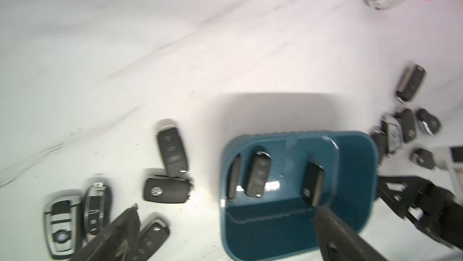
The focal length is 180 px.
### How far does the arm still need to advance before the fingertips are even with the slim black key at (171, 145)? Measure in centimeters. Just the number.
13.3

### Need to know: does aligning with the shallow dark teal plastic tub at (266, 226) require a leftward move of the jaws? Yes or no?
No

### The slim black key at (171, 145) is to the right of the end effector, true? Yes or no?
No

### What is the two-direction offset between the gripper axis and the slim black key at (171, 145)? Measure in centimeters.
left 6.8 and down 5.5

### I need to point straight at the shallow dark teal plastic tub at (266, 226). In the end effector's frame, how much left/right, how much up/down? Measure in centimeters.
right 7.2 and down 18.7

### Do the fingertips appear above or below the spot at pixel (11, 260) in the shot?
Above

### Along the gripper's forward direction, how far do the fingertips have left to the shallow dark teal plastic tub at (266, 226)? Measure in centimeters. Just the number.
11.3

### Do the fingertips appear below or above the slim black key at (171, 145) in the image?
Below

